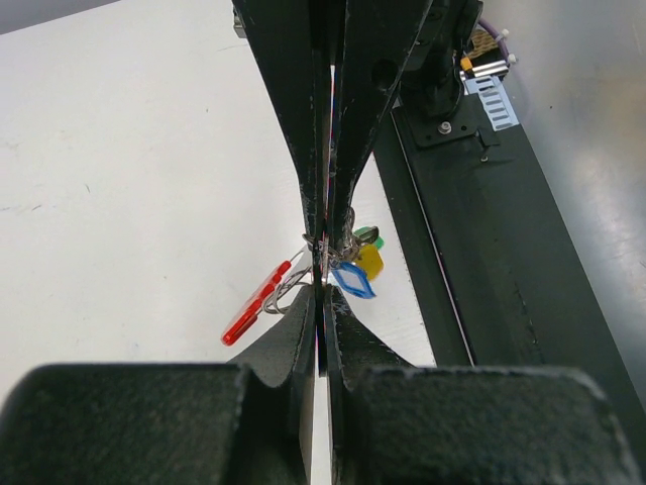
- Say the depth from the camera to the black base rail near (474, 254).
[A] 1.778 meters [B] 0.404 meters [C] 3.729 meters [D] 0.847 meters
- [B]
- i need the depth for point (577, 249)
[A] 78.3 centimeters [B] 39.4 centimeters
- [B]
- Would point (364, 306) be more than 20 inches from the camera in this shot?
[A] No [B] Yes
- [A]
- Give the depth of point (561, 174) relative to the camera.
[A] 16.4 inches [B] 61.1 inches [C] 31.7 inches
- [A]
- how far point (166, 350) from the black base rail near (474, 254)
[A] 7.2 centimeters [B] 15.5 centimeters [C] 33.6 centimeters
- [C]
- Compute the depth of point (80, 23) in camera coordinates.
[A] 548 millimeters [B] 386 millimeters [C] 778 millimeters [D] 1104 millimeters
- [A]
